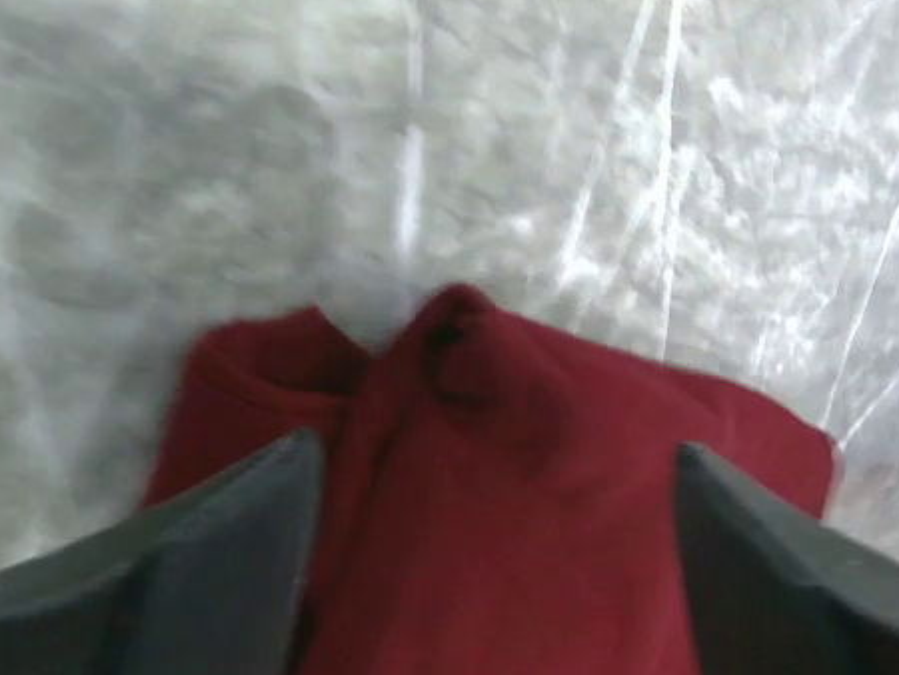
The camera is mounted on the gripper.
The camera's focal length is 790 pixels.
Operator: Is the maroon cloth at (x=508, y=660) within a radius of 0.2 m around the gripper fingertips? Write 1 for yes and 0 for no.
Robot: 1
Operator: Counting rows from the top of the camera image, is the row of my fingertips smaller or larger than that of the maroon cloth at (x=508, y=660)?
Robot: smaller
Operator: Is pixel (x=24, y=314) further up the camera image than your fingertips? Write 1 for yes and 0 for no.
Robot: 1
